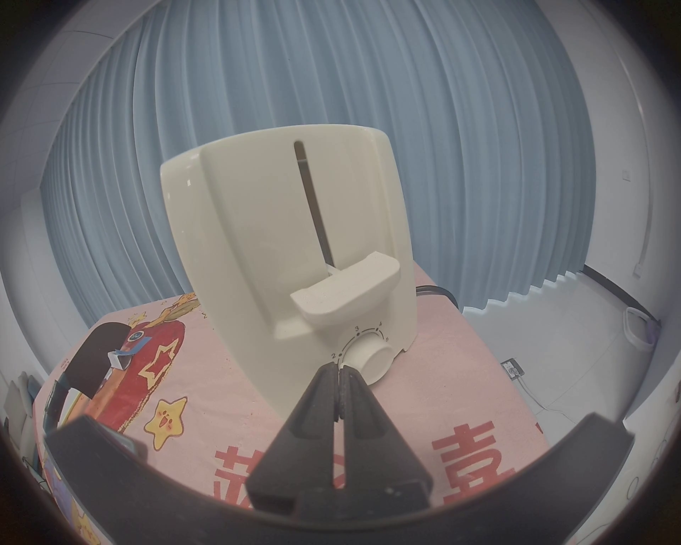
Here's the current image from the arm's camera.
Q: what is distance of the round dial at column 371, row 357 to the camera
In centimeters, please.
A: The depth is 9.2 centimeters.
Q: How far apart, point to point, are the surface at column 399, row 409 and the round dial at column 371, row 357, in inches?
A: It comes to 2.0 inches.
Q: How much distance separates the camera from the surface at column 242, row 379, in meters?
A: I'd estimate 0.145 meters.
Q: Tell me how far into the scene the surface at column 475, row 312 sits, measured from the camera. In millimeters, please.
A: Its depth is about 1065 millimeters.
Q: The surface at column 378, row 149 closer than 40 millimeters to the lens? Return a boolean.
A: false
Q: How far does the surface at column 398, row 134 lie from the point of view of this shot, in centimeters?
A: Depth: 63.6 centimeters.
